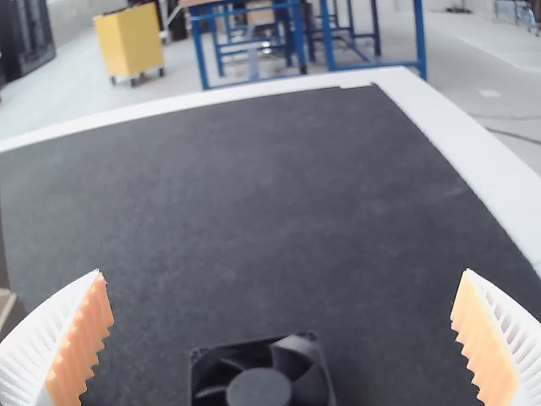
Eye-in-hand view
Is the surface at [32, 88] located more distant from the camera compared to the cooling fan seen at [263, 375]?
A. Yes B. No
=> A
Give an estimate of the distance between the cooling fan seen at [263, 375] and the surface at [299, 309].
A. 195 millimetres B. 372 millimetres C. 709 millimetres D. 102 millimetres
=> D
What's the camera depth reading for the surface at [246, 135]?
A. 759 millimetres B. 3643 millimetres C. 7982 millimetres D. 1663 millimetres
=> A
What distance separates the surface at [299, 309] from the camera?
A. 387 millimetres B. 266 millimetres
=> A
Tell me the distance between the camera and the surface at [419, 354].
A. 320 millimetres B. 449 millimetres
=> A
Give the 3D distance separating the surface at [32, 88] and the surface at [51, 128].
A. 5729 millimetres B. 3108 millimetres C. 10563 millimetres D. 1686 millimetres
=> A
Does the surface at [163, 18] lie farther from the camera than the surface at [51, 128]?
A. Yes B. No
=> A
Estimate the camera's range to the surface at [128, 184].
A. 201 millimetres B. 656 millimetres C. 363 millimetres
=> B
